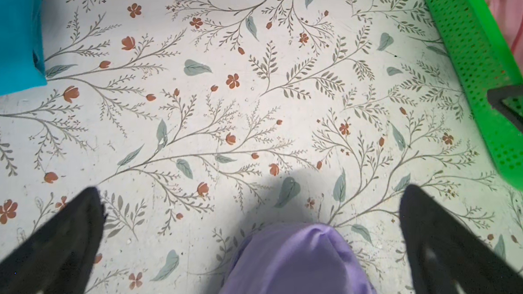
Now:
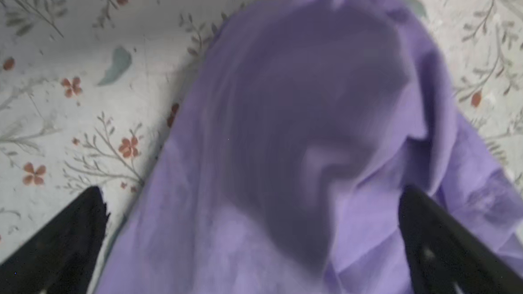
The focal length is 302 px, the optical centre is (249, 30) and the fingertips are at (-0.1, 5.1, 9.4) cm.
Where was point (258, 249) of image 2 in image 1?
out of view
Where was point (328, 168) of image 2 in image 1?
out of view
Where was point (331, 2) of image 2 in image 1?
[311, 242]
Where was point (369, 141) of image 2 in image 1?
out of view
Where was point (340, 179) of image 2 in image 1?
out of view
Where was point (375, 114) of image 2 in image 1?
out of view
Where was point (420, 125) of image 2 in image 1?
out of view
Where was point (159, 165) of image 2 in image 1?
out of view
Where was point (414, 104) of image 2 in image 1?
out of view
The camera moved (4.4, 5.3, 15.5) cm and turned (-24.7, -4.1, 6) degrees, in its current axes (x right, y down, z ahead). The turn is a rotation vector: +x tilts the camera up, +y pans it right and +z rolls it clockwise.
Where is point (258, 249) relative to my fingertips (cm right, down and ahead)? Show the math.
Same point in image 1: out of view, so can't triangulate
Estimated depth ~ 12.6 cm
Right of the camera ~ 0.3 cm
Down from the camera ~ 8.6 cm
Offset = (right, down, depth) - fingertips = (0.3, 8.6, 12.6) - (-0.1, 5.1, 9.4) = (0.4, 3.5, 3.2) cm
Between the fingers? no
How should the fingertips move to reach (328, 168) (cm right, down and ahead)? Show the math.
Same point in image 1: out of view, so can't triangulate
Estimated depth ~ 9.9 cm
Right of the camera ~ 2.6 cm
Down from the camera ~ 4.2 cm
Offset = (right, down, depth) - fingertips = (2.6, 4.2, 9.9) - (-0.1, 5.1, 9.4) = (2.7, -0.9, 0.5) cm
Between the fingers? maybe
